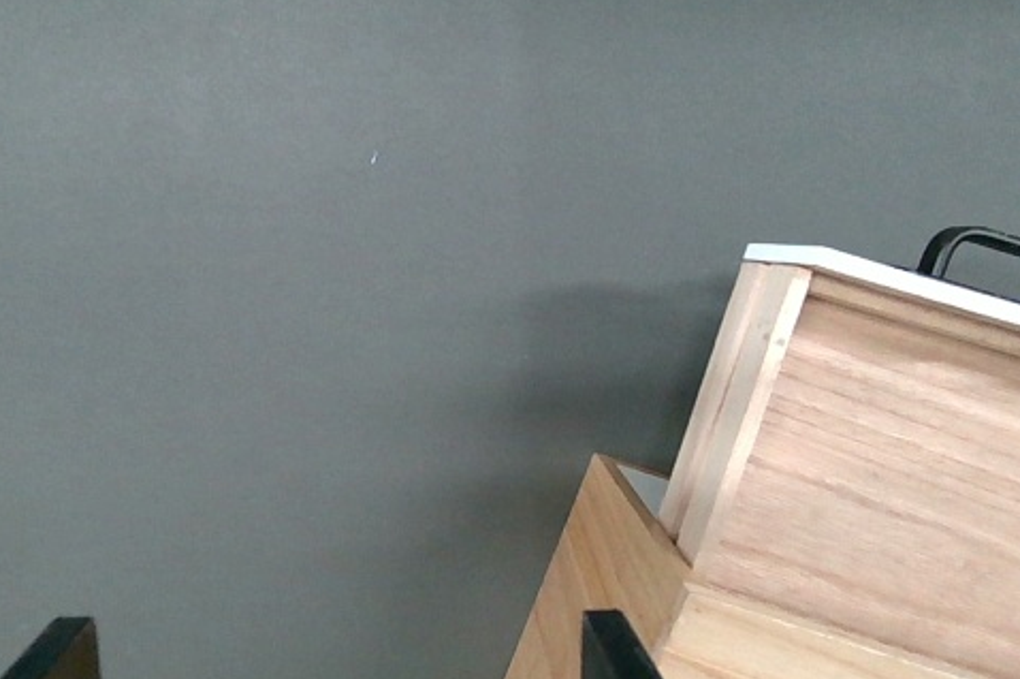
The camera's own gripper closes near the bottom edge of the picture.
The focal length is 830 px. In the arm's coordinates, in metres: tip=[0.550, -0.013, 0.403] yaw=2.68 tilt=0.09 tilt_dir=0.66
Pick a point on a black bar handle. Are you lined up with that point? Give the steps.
Black bar handle: at (948, 240)
Spot straight below the gripper: (404, 346)
Gap right in the picture ≈ 0.273 m
Gap up in the picture ≈ 0.073 m
Picture right, in the arm's axes = (cos(yaw), sin(yaw)) = (cos(2.68), sin(2.68)) = (-0.895, 0.445)
Picture up, in the arm's axes = (-sin(yaw), cos(yaw)) = (-0.445, -0.895)
Move = gap right × picture right + gap up × picture up = 0.273 × (-0.895, 0.445) + 0.073 × (-0.445, -0.895) = (-0.277, 0.056) m
Target = tip + move = (0.550, -0.013) + (-0.277, 0.056) = (0.273, 0.043) m
Length of the move = √((-0.277)² + 0.056²) = 0.283 m
Lined up (within 0.02 m)? 0.283 ≥ 0.02, so no
